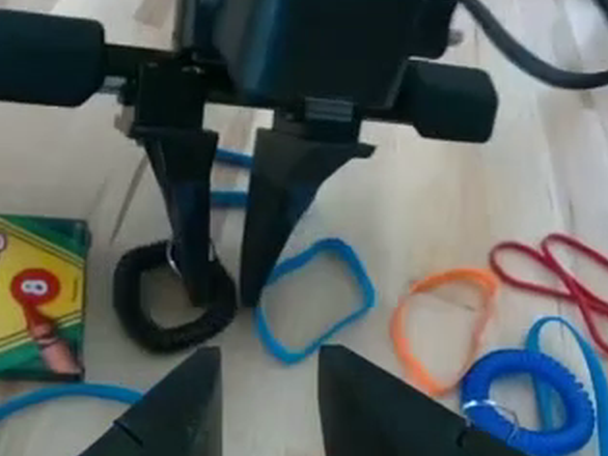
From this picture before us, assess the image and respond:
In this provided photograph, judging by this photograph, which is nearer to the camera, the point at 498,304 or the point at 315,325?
the point at 315,325

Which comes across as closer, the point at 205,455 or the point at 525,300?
the point at 205,455

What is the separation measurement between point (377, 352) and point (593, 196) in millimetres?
196

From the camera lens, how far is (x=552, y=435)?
10.09 inches

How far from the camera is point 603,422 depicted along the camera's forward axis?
27.5 centimetres

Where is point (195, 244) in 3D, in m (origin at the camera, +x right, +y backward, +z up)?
(-0.042, -0.236, -0.006)

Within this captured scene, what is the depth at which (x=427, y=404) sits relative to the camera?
0.274ft

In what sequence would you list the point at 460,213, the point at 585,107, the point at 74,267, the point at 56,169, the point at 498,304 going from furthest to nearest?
the point at 585,107, the point at 460,213, the point at 498,304, the point at 56,169, the point at 74,267

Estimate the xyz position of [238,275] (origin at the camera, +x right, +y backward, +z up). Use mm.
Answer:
(-29, -270, -21)

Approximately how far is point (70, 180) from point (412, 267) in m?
0.165

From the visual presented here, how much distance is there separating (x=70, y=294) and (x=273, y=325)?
8.3 cm

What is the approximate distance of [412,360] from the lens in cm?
26.9

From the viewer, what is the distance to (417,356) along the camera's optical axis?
0.894 ft

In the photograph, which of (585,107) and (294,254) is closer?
(294,254)

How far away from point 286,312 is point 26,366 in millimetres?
109

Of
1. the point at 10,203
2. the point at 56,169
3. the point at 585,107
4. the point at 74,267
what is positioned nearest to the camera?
the point at 74,267

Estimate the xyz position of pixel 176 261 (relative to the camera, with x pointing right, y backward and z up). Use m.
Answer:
(-0.053, -0.252, -0.014)

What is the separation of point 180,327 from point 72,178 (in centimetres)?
9.3

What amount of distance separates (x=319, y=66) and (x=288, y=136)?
0.208 feet

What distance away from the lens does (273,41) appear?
166 mm

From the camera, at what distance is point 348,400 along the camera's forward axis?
0.089 meters

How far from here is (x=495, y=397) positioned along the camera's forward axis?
0.888ft

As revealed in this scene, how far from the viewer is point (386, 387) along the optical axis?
89mm
